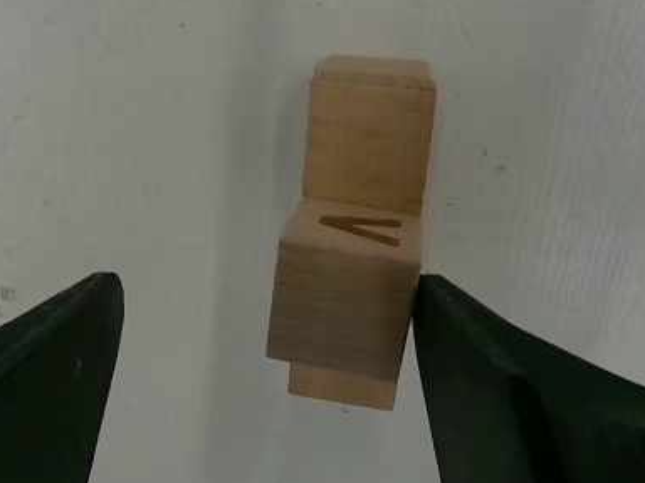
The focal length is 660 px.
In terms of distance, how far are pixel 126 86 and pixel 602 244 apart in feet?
0.51

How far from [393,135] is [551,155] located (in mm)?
64

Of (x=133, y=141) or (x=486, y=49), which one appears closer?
(x=486, y=49)

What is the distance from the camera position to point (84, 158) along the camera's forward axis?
0.21m

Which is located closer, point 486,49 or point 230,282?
point 486,49

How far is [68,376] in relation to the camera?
0.383 ft

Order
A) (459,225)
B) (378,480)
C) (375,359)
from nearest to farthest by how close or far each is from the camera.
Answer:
(375,359) < (459,225) < (378,480)

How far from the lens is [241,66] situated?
195 millimetres

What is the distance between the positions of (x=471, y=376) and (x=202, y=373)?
14.8cm

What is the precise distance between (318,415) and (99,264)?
0.308 feet

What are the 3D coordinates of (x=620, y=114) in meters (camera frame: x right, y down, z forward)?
(0.084, -0.036, 0.186)

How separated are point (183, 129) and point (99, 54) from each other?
0.04 metres

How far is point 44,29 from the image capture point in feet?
0.65

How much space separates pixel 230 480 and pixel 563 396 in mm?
198

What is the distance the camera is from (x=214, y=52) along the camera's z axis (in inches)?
7.65

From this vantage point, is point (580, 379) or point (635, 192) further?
point (635, 192)

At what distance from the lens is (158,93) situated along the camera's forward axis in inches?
7.92

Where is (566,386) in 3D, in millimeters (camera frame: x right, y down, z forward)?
(31, 18, 85)

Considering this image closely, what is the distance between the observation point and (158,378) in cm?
24.0

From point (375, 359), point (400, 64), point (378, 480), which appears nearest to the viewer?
point (375, 359)

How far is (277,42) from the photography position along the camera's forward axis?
0.19 meters

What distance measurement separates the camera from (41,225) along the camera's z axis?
224 mm

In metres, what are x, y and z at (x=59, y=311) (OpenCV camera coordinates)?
(-0.048, 0.013, 0.117)
